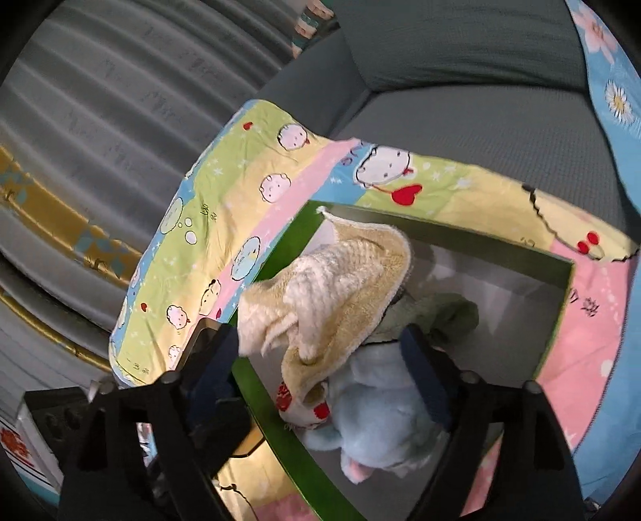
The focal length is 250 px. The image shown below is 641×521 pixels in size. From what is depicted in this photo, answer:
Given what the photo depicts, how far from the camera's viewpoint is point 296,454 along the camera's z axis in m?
0.145

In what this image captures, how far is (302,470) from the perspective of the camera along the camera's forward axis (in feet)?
0.421

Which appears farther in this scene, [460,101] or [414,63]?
[414,63]

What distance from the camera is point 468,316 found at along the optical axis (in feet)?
0.446

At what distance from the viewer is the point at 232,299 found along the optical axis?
1.474ft

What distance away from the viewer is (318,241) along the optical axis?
299mm

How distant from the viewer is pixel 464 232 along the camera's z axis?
13.4cm

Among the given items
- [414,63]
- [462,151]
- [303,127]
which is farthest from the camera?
[303,127]

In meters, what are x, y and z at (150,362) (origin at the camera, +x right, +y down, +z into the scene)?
(-0.538, 0.314, 0.587)

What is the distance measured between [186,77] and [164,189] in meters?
0.495

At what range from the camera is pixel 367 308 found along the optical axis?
142 mm

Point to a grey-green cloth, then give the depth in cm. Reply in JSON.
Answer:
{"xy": [437, 317], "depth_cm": 12.9}

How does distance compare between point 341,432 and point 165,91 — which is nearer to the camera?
point 341,432

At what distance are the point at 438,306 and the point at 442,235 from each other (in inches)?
2.14

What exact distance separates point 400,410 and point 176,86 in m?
1.155

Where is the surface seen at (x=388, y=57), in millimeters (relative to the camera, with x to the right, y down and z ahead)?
(145, -448, 386)

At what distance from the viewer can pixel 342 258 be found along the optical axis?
16.5 centimetres

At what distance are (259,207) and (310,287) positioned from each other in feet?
1.439
